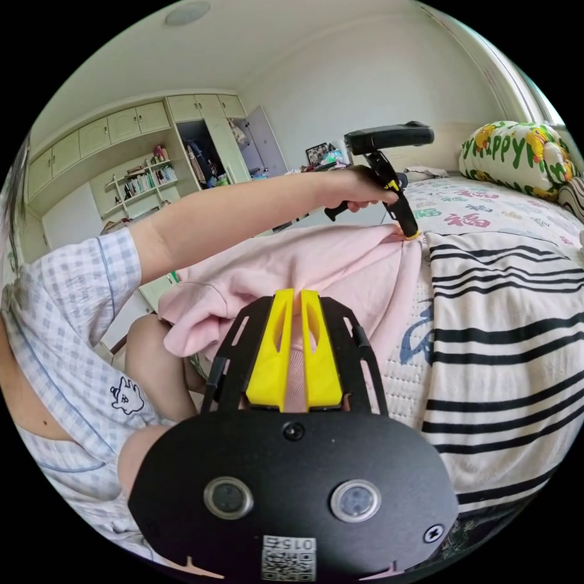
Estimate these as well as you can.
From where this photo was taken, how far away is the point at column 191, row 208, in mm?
roughly 169mm

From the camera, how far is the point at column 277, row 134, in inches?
roughly 78.4in

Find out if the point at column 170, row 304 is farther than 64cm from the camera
no

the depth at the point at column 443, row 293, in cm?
roughly 15.1cm

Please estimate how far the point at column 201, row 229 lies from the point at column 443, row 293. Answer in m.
roughly 0.282m

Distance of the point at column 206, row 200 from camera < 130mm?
no

